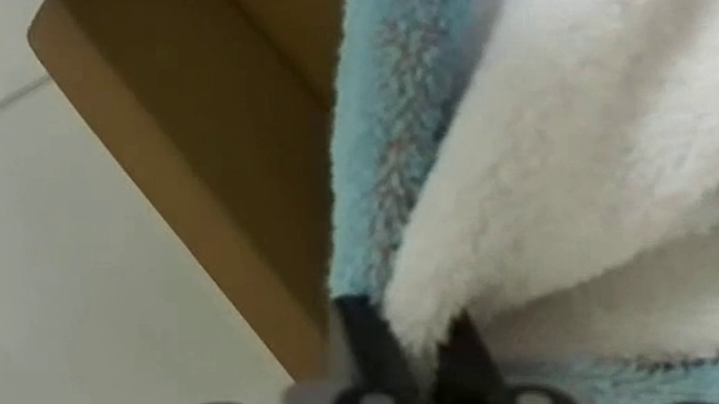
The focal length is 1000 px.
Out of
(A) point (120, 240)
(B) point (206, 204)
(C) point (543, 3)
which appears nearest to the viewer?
(C) point (543, 3)

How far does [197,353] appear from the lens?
5.653ft

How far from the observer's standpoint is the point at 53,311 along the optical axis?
163.2 cm

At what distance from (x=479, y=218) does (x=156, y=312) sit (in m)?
1.611

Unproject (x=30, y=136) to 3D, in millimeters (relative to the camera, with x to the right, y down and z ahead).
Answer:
(-566, -115, 1668)

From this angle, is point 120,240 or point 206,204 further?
point 120,240

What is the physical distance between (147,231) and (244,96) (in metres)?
0.529

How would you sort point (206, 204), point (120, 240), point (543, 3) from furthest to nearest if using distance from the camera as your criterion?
point (120, 240) > point (206, 204) > point (543, 3)

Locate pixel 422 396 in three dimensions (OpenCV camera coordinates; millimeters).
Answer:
(10, 31, 159)

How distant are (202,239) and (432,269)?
1090 mm

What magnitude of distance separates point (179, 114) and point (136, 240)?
1.815 feet

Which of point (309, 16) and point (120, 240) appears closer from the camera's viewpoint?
point (309, 16)

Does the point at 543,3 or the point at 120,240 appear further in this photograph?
the point at 120,240

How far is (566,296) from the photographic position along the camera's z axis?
0.170 meters

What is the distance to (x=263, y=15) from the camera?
52.25 inches

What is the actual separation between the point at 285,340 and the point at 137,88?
357mm

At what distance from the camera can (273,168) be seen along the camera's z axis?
1.254m

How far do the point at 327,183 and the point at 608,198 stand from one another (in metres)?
1.136

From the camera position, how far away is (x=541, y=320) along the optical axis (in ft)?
0.560

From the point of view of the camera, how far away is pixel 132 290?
1.669 meters

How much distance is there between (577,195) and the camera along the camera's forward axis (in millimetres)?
161

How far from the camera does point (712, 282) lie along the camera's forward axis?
169 millimetres

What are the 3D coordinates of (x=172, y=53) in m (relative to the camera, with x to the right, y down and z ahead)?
(-0.234, -0.185, 1.238)
